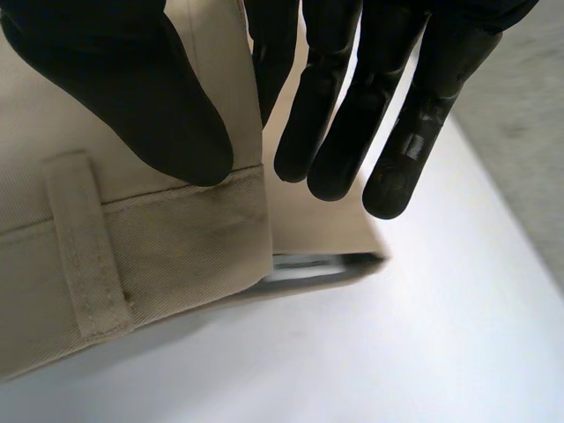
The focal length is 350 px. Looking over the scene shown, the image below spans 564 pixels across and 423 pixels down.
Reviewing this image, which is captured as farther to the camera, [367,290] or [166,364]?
[367,290]

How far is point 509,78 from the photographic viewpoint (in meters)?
0.569

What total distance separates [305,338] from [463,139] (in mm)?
556

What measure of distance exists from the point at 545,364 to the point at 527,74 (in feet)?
1.421

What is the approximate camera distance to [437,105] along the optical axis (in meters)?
0.112

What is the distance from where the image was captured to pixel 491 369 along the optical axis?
345 mm

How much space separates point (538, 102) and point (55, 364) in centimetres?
69.2

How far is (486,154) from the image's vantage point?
615 millimetres

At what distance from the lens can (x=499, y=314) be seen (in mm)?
409

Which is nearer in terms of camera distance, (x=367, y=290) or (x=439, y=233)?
(x=367, y=290)

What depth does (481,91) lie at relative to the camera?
0.600m

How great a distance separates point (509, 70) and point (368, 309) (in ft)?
1.735

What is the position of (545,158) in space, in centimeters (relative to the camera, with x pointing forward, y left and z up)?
(55.7, -43.2, 8.2)

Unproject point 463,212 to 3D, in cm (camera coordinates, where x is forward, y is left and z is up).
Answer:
(48.4, -25.9, -0.6)

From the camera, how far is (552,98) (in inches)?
21.11

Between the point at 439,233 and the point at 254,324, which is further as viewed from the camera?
the point at 439,233

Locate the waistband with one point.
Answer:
(177, 239)

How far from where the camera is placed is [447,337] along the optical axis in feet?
1.050
